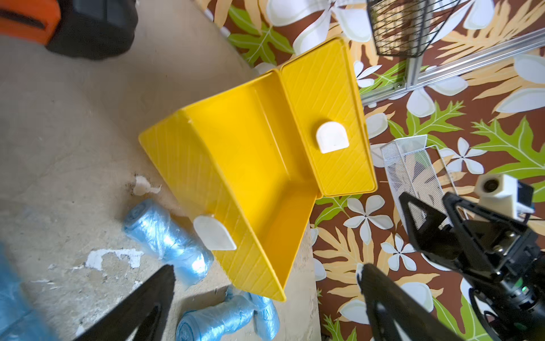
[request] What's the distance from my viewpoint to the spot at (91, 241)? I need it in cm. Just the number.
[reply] 17.0
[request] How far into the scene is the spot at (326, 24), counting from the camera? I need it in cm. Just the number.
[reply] 44.3
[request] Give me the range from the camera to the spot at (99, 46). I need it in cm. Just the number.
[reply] 16.5
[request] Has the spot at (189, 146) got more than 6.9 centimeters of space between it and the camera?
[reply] yes
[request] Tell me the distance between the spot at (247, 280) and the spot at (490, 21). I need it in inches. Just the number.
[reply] 30.2
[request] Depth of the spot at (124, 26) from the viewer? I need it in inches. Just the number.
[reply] 6.4
